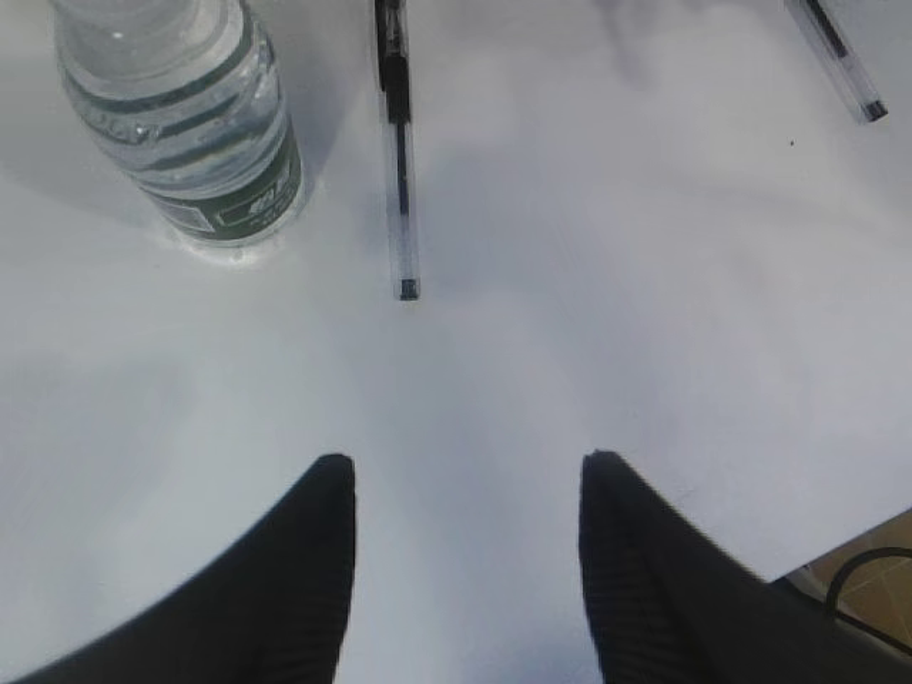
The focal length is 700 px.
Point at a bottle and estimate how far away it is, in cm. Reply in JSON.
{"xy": [194, 123], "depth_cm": 19.2}
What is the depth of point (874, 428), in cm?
34.3
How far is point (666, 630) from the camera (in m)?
0.077
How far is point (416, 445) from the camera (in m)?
0.308
